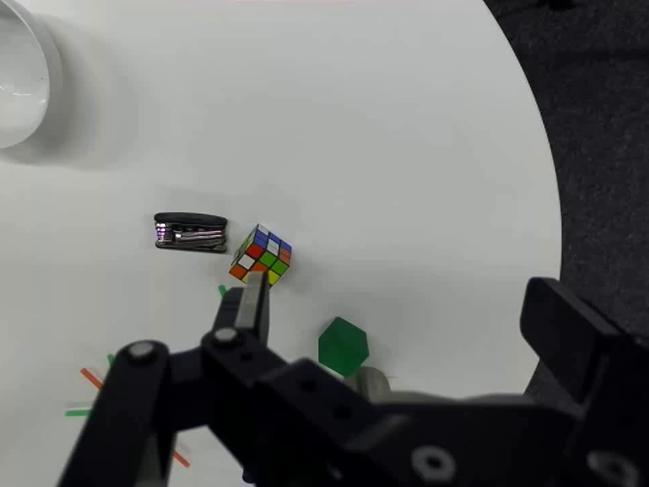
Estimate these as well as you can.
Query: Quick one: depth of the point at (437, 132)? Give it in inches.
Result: 22.3 inches
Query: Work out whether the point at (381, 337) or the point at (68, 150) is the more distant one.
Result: The point at (381, 337)
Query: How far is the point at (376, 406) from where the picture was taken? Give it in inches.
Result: 3.4 inches
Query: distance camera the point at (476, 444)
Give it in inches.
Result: 3.3 inches
